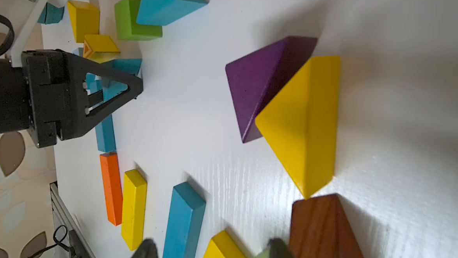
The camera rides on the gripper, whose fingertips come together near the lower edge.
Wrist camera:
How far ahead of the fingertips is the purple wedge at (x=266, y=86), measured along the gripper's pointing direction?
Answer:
approx. 5.1 cm
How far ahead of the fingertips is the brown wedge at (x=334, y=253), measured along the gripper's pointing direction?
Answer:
approx. 1.6 cm
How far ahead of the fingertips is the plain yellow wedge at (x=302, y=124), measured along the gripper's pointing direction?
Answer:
approx. 3.5 cm
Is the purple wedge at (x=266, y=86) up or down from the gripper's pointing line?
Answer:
up
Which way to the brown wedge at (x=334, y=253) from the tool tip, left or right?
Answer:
right
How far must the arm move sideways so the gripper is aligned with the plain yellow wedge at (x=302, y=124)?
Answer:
right 4.0 cm
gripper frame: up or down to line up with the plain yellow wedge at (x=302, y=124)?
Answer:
up
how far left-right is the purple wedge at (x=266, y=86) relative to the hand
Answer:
right 2.7 cm
